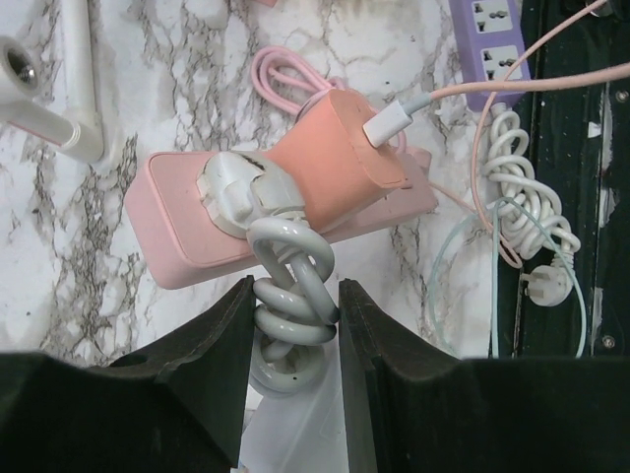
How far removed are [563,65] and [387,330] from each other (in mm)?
426

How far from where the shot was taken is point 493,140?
35.7cm

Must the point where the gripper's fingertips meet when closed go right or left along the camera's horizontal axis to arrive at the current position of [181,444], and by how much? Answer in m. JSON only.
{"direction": "left", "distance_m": 0.017}

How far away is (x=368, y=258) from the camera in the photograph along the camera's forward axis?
0.372 meters

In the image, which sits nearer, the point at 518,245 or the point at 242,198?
the point at 242,198

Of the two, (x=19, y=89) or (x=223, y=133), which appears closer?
(x=19, y=89)

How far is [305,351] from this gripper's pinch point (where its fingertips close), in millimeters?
24

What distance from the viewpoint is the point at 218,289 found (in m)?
0.374

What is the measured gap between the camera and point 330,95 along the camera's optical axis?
138 millimetres

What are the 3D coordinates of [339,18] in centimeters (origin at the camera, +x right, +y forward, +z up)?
(2.3, 40.1, 23.4)

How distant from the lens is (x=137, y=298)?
376mm

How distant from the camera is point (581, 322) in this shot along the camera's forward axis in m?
0.358

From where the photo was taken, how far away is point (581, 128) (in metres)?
0.381

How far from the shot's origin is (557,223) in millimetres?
341

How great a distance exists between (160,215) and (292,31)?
35.8cm

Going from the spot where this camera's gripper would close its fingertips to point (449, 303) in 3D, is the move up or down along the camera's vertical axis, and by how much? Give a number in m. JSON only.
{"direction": "down", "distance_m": 0.040}

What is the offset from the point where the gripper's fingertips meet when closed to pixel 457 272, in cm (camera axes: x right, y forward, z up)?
(14.0, 21.8, -1.1)

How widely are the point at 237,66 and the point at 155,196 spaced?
1.092ft

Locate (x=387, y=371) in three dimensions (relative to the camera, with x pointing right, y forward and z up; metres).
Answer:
(0.012, 0.065, -0.022)

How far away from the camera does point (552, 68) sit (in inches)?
15.30

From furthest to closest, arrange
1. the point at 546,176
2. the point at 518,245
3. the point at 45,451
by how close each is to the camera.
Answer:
1. the point at 546,176
2. the point at 518,245
3. the point at 45,451

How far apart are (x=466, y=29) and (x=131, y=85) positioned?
0.343 m

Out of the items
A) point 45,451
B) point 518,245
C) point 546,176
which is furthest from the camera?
point 546,176

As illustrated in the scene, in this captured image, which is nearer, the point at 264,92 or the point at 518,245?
the point at 518,245

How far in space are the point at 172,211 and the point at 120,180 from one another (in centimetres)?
32.0

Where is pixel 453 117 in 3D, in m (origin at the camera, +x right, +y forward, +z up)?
(0.136, 0.385, 0.124)

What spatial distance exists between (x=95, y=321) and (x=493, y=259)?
39.0cm
